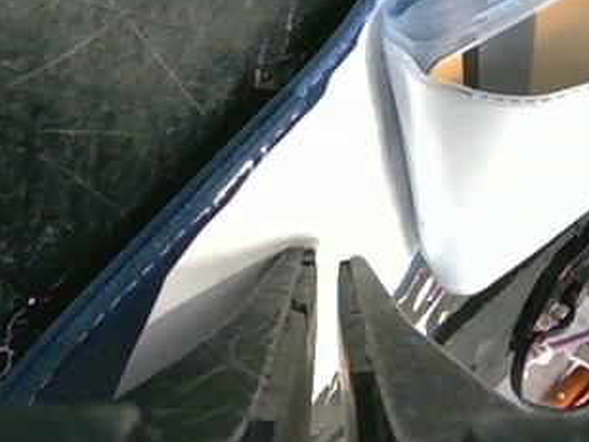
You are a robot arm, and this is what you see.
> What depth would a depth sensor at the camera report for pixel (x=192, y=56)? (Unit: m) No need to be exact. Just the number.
0.10
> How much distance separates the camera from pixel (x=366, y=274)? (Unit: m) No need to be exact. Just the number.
0.13
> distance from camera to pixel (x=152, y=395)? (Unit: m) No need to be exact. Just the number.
0.09
